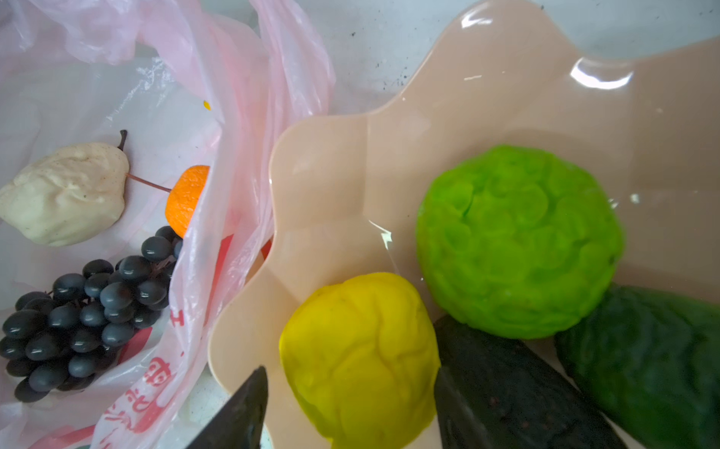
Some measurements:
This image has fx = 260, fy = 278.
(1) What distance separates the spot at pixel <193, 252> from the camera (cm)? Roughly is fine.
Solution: 11cm
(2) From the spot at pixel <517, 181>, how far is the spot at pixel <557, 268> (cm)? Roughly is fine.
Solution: 3cm
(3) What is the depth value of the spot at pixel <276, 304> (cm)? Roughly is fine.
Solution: 12cm
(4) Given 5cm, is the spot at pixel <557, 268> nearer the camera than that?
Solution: no
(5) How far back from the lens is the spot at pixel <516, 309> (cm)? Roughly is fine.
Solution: 8cm
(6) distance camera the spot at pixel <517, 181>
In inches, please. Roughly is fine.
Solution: 4in
